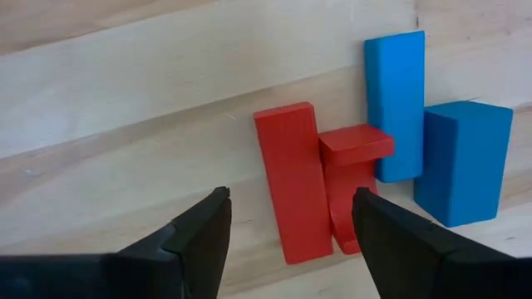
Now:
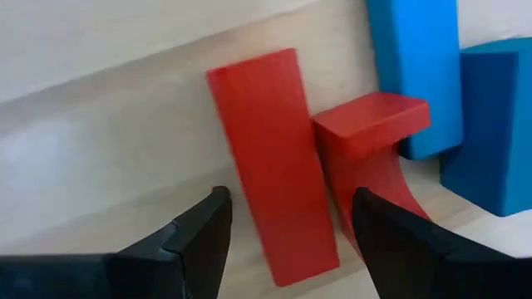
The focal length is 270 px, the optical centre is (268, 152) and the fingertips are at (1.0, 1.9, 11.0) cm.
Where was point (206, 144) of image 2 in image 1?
[247, 160]
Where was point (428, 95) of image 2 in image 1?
[398, 138]
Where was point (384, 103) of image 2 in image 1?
[365, 134]
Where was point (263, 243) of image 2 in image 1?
[280, 232]
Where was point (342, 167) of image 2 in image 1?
[333, 174]
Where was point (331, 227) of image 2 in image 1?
[329, 224]
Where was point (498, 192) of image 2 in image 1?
[446, 209]
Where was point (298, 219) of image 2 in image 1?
[306, 217]
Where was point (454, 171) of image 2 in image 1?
[421, 193]
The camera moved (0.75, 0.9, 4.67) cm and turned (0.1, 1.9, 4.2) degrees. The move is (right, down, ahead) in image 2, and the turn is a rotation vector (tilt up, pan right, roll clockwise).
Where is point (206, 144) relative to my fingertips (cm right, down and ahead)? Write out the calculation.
In image 1: (247, 160)
Lens distortion: small
Corrected for the turn = (247, 160) rotated by (-0.1, -1.9, -4.2) degrees = (239, 162)
Disparity in x = 239 - 206 = 33 px
Pixels from centre = 239 - 268 = -29 px
Depth = (focal length * move right - pixels from centre * move ahead) / disparity = (270 * 0.75 - (-29) * 4.67) / 33 = (202.5 - (-135.43)) / 33 = 337.93 / 33 = 10.2 cm
Right of the camera = (x - centre x) * depth / focal length = (206 - 268) * 10.2 / 270 = -2.3 cm
Down from the camera = (y - centre y) * depth / focal length = (144 - 152) * 10.2 / 270 = -0.3 cm
Offset = (right, down, depth) - fingertips = (-2.3, -0.3, 10.2) - (1.0, 1.9, 11.0) = (-3.3, -2.2, -0.8) cm
Would the fingertips close on that exact spot? no
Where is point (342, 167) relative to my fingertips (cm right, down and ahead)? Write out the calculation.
In image 1: (333, 174)
Lens distortion: too large to triangulate
Depth ≈ 10.3 cm
Right of the camera = (x - centre x) * depth / focal length = (342 - 268) * 10.3 / 270 = 2.8 cm
Down from the camera = (y - centre y) * depth / focal length = (167 - 152) * 10.3 / 270 = 0.6 cm
Offset = (right, down, depth) - fingertips = (2.8, 0.6, 10.3) - (1.0, 1.9, 11.0) = (1.8, -1.3, -0.7) cm
Would the fingertips close on that exact spot? maybe
